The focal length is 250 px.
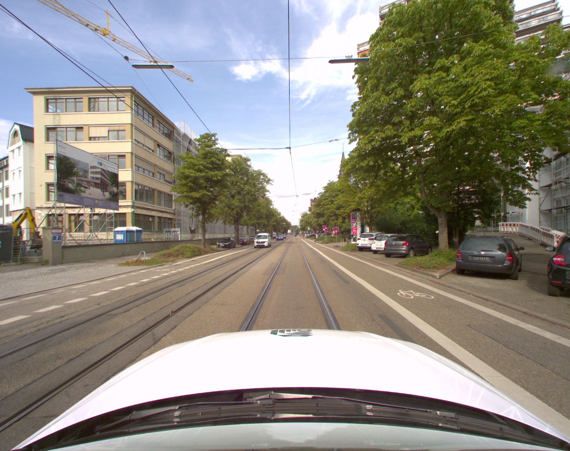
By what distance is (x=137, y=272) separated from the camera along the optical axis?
1148 cm

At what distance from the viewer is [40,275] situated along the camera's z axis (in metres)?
10.5

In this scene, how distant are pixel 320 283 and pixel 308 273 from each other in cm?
203

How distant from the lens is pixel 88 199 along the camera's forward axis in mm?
16566

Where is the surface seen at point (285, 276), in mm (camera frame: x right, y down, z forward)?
(38, 1847, 9294)

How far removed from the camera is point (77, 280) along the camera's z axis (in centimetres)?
998

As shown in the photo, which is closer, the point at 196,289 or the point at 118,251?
the point at 196,289

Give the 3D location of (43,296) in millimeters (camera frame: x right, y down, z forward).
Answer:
(-6641, 1934, 6989)

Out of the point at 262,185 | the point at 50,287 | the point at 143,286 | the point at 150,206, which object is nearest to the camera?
the point at 143,286

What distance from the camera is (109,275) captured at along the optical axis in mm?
10832

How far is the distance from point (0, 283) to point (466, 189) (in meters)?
26.0

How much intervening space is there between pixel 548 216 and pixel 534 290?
73.4 feet

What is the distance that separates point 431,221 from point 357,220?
9211 mm

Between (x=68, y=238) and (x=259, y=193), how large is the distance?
2268 cm

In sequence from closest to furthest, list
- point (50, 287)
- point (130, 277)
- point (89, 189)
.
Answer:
point (50, 287) → point (130, 277) → point (89, 189)

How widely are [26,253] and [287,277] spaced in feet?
59.3

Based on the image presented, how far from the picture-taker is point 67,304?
5.91 metres

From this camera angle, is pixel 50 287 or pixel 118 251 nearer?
pixel 50 287

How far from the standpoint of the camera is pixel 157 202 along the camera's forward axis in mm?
40661

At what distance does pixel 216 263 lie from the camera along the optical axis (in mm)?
14234

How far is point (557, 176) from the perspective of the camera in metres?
21.5

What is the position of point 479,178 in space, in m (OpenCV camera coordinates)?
(11.99, -2.82, 15.55)

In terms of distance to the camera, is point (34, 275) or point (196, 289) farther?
point (34, 275)
